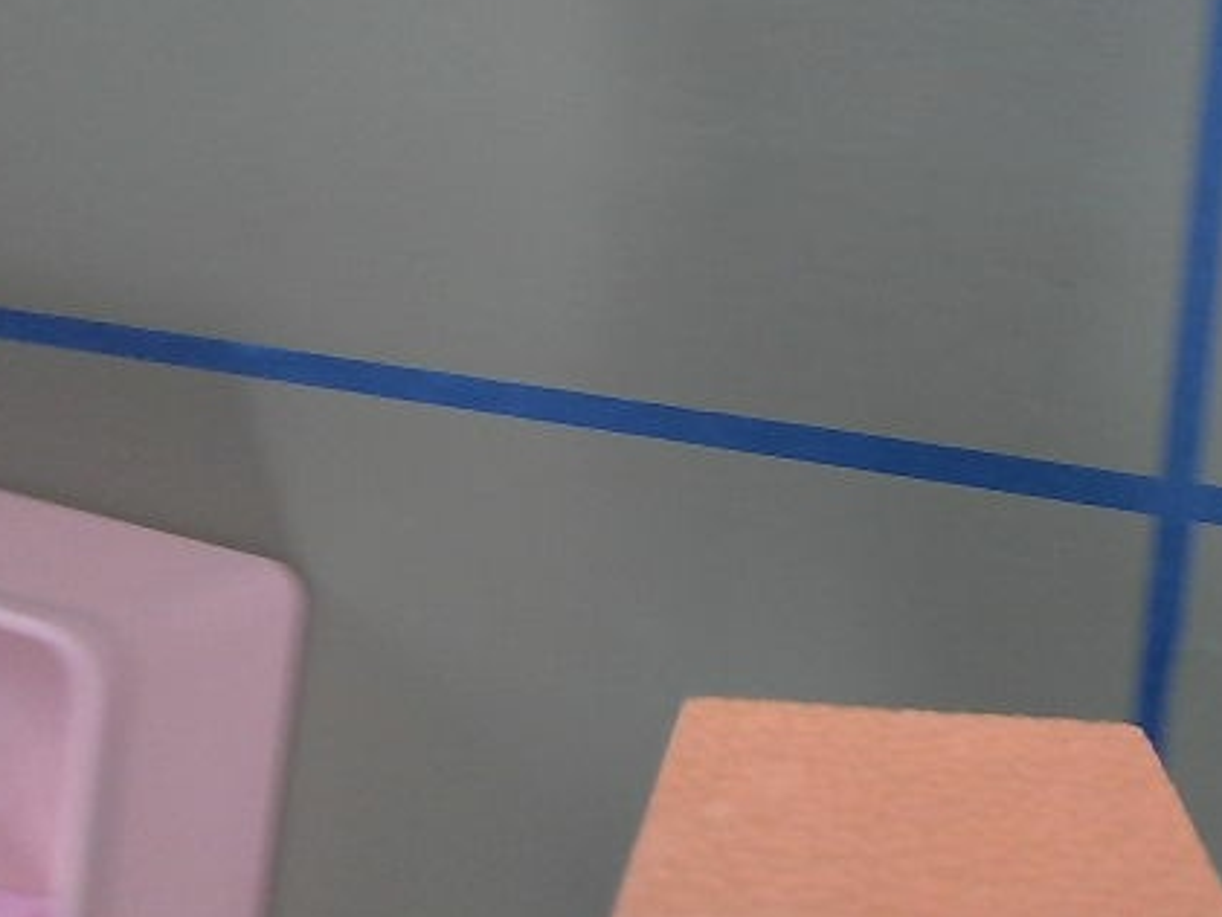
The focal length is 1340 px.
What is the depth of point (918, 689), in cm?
36.6
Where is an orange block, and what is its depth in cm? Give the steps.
Position in the image: (819, 837)
Edges: (640, 837), (1197, 837)
Span in the image = 1197 - 640 = 557 px
Real span ~ 5.5 cm
Distance = focal length * real span / span in the image = 1340 * 5.5 / 557 = 13.2 cm
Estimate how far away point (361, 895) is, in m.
0.403
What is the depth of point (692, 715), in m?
0.155
